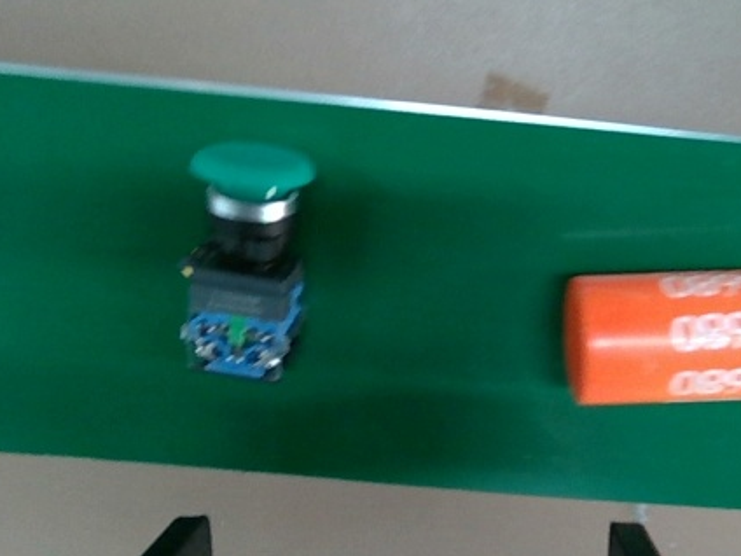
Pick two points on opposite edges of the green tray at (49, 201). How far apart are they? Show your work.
Real span ≈ 14.6 cm
Edges: (440, 484), (470, 111)
Apparent span = √((470 − 440)² + (484 − 111)²) = 374 px
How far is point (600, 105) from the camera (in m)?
0.302
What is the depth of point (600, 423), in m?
0.269
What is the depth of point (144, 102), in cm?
23.2
